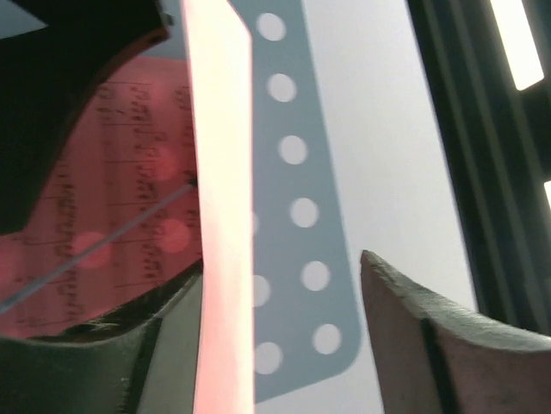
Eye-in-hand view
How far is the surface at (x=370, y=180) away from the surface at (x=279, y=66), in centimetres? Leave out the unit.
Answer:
55.3
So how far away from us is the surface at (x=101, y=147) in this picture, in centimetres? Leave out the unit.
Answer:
21.3
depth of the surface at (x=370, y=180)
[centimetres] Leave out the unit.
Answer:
74.7
